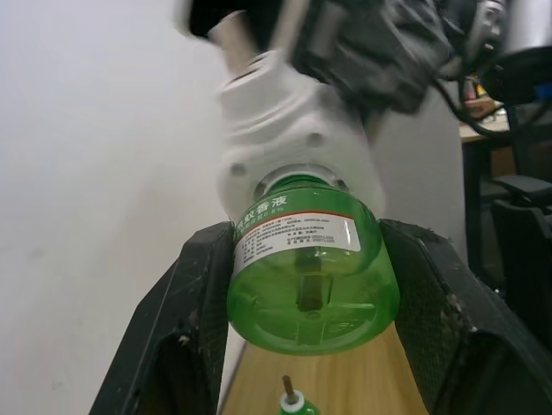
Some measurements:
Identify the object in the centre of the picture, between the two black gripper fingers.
It is a green see-through bottle with a white label.

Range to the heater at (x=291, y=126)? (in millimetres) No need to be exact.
Approximately 102 mm.

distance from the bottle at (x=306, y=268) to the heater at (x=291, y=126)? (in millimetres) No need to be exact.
Approximately 46 mm.

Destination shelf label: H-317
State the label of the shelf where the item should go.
The item should go to the shelf labelled H-317.

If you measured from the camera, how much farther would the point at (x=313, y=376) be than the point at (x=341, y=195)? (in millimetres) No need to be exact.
Approximately 325 mm.

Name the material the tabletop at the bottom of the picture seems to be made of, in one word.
Wood

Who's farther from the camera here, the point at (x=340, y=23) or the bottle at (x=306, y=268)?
The point at (x=340, y=23).

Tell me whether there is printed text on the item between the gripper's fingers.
Yes, there is.

